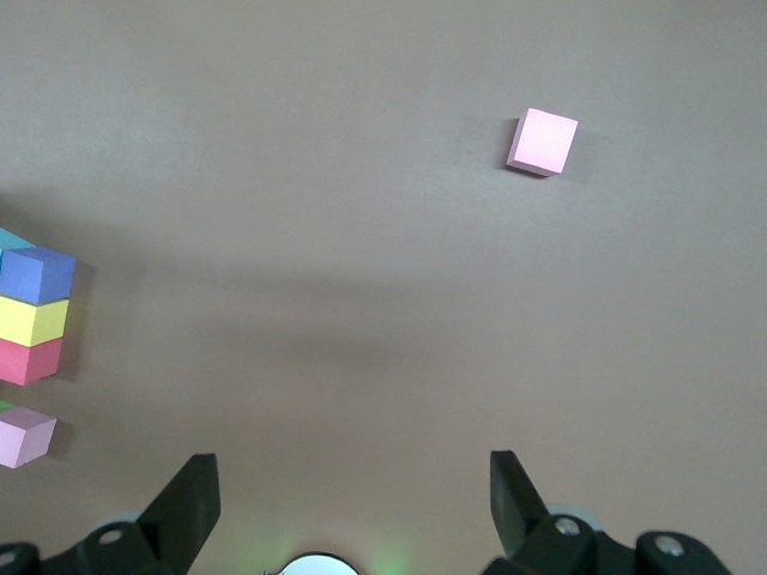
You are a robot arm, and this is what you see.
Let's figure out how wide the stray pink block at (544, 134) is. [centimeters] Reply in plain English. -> A grasp on the stray pink block at (544, 134) requires a jaw opening of about 6 cm.
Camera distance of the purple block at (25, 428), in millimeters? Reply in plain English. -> The estimated depth of the purple block at (25, 428) from the camera is 679 mm.
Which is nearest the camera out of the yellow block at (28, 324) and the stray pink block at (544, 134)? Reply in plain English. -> Between the yellow block at (28, 324) and the stray pink block at (544, 134), the lens is nearest to the stray pink block.
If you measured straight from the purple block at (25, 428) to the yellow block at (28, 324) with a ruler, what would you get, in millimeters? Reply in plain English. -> The Euclidean distance from the purple block at (25, 428) to the yellow block at (28, 324) measures 164 mm.
